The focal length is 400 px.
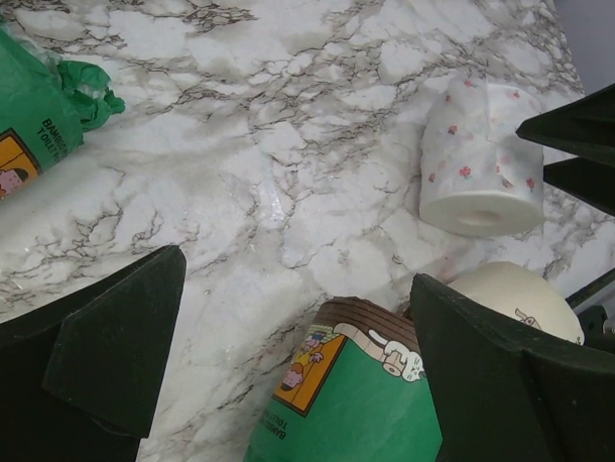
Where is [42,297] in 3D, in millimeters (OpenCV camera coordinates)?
(-168, 42, 249)

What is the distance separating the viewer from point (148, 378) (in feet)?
0.37

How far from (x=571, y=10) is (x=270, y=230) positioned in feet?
2.17

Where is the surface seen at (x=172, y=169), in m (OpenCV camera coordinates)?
(-0.103, -0.047, 0.302)

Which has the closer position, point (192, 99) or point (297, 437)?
point (297, 437)

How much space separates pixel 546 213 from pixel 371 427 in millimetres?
429

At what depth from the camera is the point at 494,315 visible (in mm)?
105

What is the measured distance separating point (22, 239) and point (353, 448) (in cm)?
24.1

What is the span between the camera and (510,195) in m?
0.33

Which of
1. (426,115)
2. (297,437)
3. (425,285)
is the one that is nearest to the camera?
(425,285)

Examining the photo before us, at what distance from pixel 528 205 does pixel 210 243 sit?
0.881 feet

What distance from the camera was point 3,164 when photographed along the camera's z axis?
0.20 meters

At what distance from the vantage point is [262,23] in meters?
0.37

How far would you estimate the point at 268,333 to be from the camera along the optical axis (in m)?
0.31

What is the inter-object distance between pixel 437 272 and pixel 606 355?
338 mm

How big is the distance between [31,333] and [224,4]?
0.35m

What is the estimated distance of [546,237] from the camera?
0.51 m

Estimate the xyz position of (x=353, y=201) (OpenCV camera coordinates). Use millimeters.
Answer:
(44, -28, 375)

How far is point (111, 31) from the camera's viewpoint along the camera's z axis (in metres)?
0.30

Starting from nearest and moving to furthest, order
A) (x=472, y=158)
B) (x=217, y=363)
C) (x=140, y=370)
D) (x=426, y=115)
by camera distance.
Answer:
(x=140, y=370) < (x=217, y=363) < (x=472, y=158) < (x=426, y=115)

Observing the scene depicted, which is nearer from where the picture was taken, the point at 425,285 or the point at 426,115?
the point at 425,285

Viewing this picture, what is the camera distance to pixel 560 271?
0.51 meters

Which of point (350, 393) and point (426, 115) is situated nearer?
point (350, 393)
